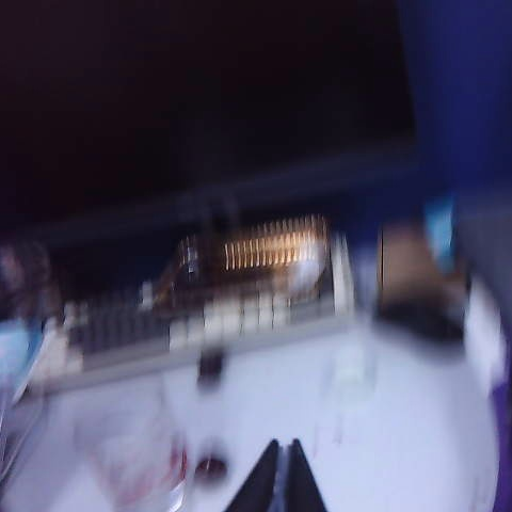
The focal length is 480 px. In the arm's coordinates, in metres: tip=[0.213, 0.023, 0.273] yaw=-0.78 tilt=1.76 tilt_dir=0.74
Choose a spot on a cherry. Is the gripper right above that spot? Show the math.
Cherry: pixel (211, 466)
Where the gripper would land: below the picture
Offset right in the picture ≈ -0.168 m
Offset up in the picture ≈ 0.275 m
Picture right, in the arm's axes = (cos(yaw), sin(yaw)) = (cos(-0.78), sin(-0.78)) = (0.711, -0.703)
Picture up, in the arm's axes = (-sin(yaw), cos(yaw)) = (0.703, 0.711)
Move = offset right × picture right + offset up × picture up = -0.168 × (0.711, -0.703) + 0.275 × (0.703, 0.711) = (0.074, 0.314) m
New position = tip + move = (0.213, 0.023) + (0.074, 0.314) = (0.287, 0.337) m
Distance to move = √(0.074² + 0.314²) = 0.323 m
Lined up (within 0.02 m)? 0.323 ≥ 0.02, so no
